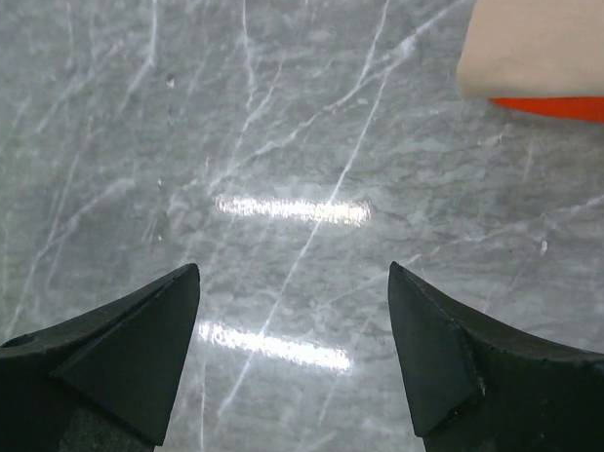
**Question:** Find the depth of the spot at pixel x=368, y=256.
A: 30.5 cm B: 46.8 cm
**Answer:** A

**Question:** Find the depth of the spot at pixel x=523, y=288.
A: 42.7 cm B: 26.5 cm
**Answer:** B

**Question:** Find the depth of the spot at pixel x=469, y=428.
A: 22.3 cm B: 15.5 cm C: 7.4 cm D: 10.7 cm
**Answer:** C

